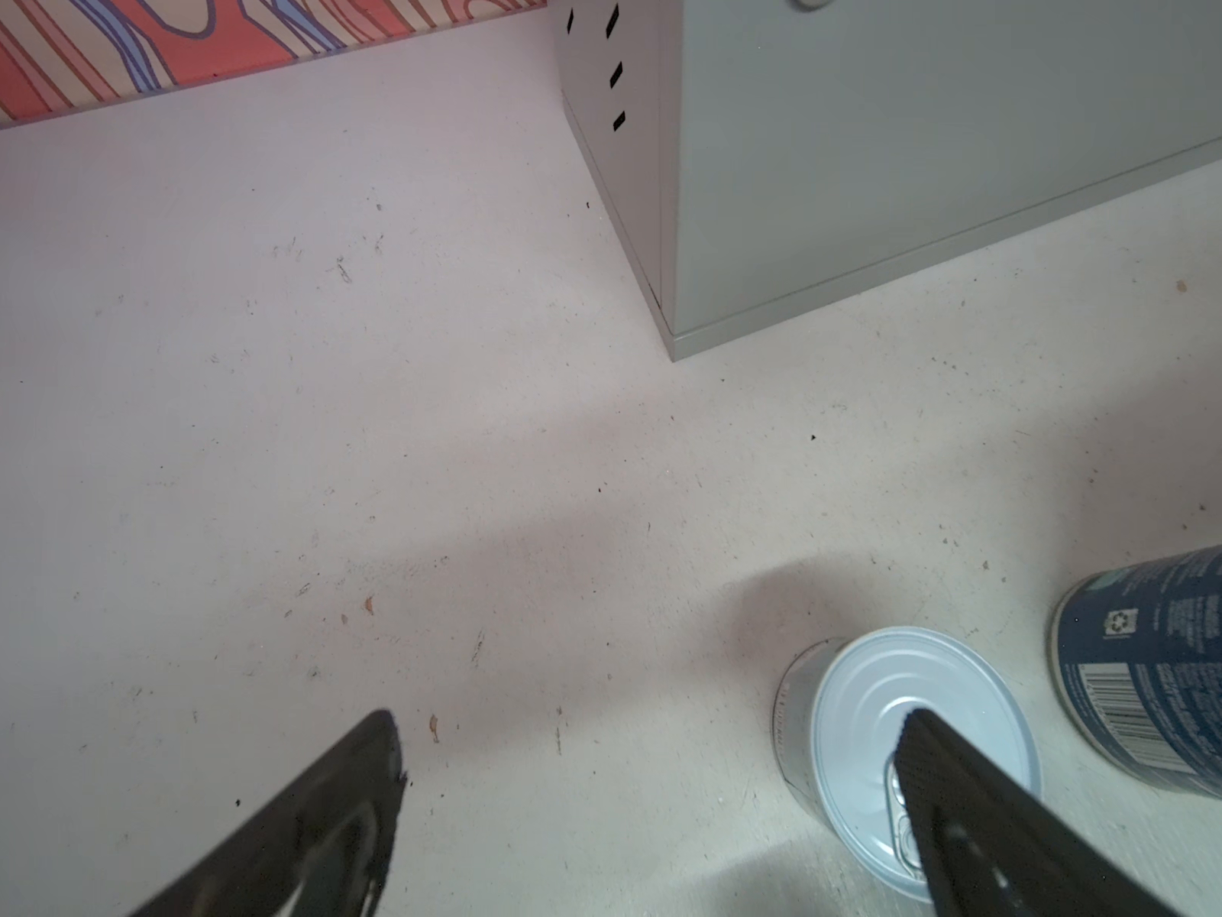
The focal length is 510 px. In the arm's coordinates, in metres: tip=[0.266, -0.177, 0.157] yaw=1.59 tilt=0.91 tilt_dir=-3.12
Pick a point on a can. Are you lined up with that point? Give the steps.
Can: pixel (1212, 651)
Where the gripper would land if lowered straight down: (646, 725)
Gap right in the image ≈ 0.188 m
Gap up in the image ≈ 0.020 m
Image right, in the arm's axes = (cos(yaw), sin(yaw)) = (cos(1.59), sin(1.59)) = (-0.019, 1.000)
Image up, in the arm's axes = (-sin(yaw), cos(yaw)) = (-1.000, -0.019)
Move = gap right * image right + gap up * image up = 0.188 * (-0.019, 1.000) + 0.020 * (-1.000, -0.019) = (-0.024, 0.188) m
Goal = tip + move = (0.266, -0.177) + (-0.024, 0.188) = (0.242, 0.011) m
Distance to move = sqrt((-0.024)^2 + 0.188^2) = 0.190 m
Lined up (within 0.02 m)? 0.190 >= 0.02, so no
